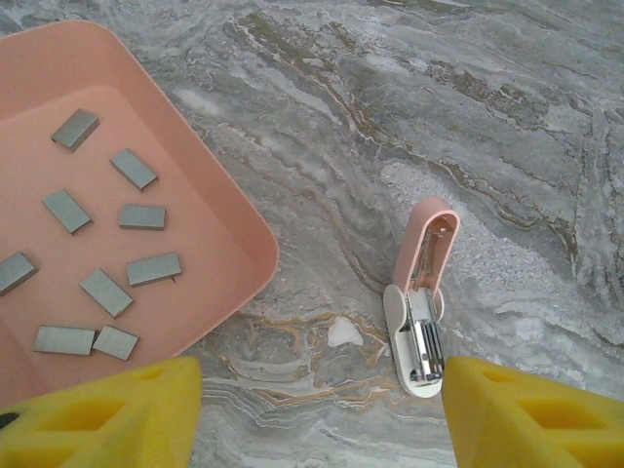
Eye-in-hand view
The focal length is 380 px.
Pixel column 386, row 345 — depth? About 23 cm
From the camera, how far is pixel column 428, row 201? About 20 cm
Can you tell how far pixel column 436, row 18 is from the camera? About 35 cm
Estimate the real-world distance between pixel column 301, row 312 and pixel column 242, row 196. About 8 cm
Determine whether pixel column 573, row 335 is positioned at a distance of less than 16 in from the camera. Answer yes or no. Yes
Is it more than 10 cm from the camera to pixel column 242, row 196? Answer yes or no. Yes
